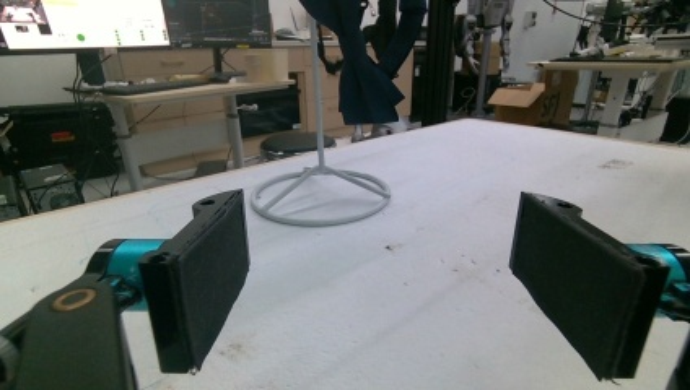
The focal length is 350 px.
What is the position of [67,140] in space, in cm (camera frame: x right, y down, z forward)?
(-176.8, -34.7, 222.9)

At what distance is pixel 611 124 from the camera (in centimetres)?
176.4

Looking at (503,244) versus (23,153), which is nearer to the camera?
(503,244)

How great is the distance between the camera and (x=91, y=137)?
2.28 m

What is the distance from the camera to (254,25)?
6.111 ft

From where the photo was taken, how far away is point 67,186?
135.6 cm

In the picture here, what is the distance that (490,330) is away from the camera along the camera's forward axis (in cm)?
18.1

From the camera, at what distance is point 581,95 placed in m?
3.31

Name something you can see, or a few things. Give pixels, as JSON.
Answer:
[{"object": "dark cloth", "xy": [365, 73]}]

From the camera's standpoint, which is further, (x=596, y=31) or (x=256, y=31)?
(x=596, y=31)

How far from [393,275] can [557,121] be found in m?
2.43

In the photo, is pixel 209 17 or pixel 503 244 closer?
pixel 503 244

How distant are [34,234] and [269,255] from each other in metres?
0.20

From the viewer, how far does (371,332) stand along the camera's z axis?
182mm

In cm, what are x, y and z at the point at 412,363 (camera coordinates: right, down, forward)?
(3.1, 7.8, 16.3)

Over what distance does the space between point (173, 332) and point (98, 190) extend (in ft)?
8.59

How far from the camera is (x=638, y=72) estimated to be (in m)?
1.56

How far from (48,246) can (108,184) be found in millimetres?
2443
